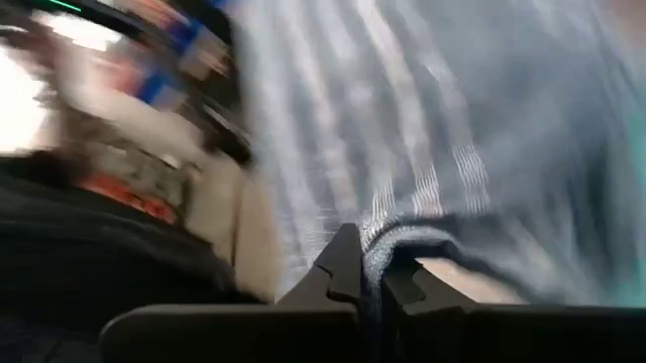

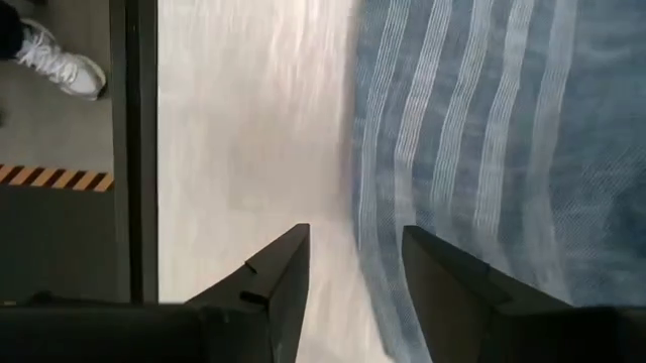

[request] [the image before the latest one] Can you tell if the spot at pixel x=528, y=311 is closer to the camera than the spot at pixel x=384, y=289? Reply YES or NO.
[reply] YES
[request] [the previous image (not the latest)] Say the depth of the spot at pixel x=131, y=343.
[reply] 1.4 inches
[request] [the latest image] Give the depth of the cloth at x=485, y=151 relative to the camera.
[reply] 5.3 inches
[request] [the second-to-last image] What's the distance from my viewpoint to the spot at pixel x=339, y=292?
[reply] 2.4 inches
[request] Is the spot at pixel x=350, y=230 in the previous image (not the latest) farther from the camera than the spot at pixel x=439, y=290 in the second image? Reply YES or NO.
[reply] YES
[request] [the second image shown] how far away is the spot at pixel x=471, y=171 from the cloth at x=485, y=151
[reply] 0.4 inches
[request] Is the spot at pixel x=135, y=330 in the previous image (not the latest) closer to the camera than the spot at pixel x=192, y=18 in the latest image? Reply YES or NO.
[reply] YES
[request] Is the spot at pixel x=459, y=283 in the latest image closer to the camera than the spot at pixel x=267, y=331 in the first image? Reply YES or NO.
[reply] NO
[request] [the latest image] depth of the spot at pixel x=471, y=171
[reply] 5.4 inches
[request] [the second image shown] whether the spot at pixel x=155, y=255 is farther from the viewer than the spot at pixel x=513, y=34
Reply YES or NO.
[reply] YES
